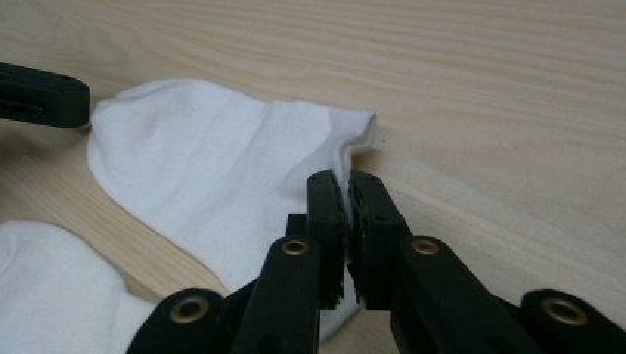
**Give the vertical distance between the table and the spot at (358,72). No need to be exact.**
Its height is 0 centimetres.

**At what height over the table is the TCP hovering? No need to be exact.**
The tips are 2 centimetres up.

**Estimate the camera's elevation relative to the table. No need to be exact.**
The camera is at 12 centimetres.

